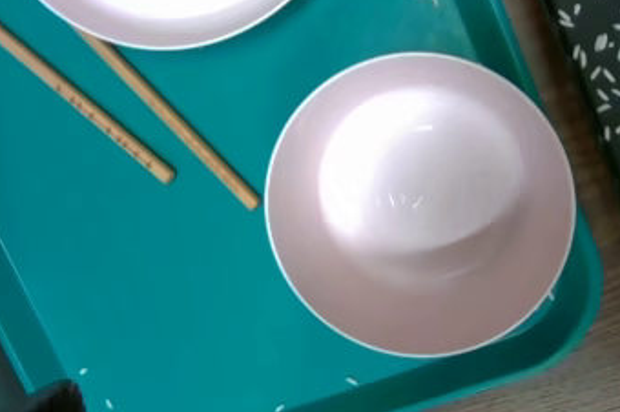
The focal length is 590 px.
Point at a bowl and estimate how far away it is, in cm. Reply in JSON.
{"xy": [420, 199], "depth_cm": 27.4}
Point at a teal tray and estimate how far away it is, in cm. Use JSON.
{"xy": [121, 265], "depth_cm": 31.3}
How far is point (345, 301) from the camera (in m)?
0.262
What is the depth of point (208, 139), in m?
0.290
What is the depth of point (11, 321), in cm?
32.3
